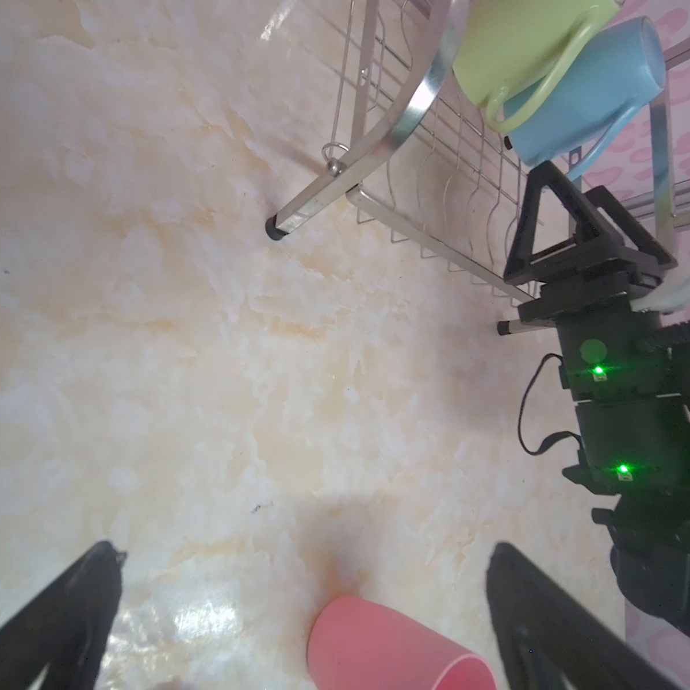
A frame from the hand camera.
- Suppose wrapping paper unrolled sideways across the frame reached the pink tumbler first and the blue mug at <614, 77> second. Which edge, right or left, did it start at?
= left
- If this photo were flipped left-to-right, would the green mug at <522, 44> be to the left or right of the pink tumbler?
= left
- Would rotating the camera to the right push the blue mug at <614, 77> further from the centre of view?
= no
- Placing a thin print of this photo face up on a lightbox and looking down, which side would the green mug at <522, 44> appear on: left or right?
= right
